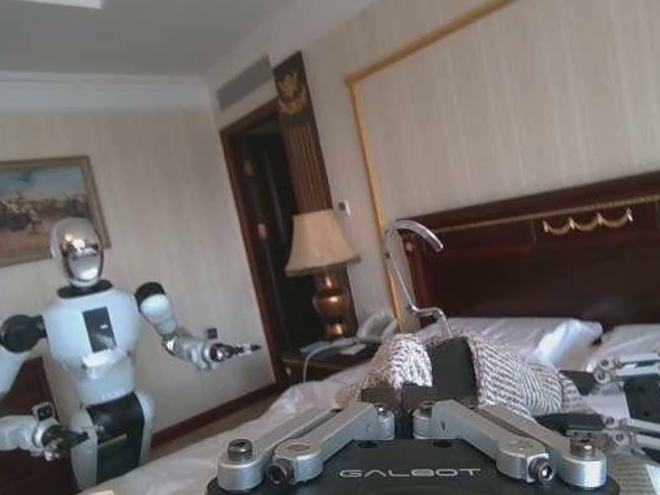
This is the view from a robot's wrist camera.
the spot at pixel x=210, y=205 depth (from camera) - 3.98 m
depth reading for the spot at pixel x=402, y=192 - 2.68 m
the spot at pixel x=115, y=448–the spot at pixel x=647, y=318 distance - 2.02 m
